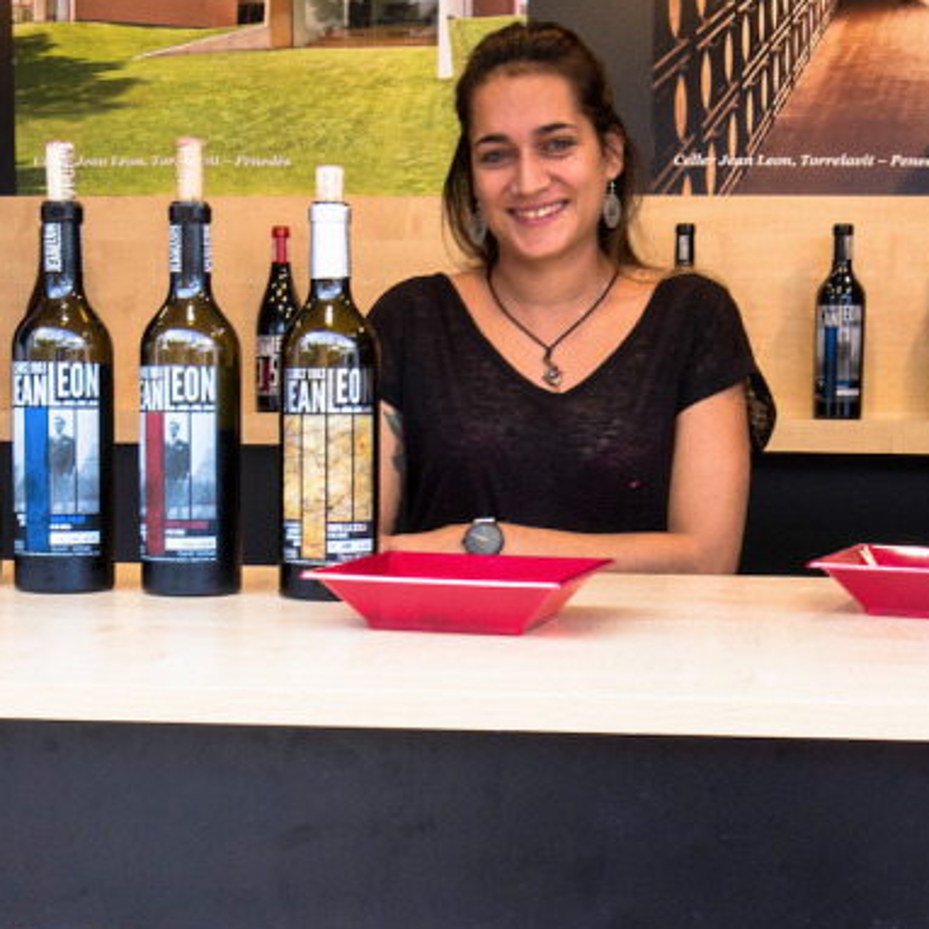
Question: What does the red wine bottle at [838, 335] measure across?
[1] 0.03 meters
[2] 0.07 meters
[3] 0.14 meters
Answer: 2

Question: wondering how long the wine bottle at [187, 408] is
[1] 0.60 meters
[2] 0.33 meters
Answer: 2

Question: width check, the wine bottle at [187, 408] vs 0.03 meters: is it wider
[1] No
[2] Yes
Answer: 2

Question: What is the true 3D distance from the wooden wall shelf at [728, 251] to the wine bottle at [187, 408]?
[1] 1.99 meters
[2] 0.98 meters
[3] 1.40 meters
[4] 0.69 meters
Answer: 3

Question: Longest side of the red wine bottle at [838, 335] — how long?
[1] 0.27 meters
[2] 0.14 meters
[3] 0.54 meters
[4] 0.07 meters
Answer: 1

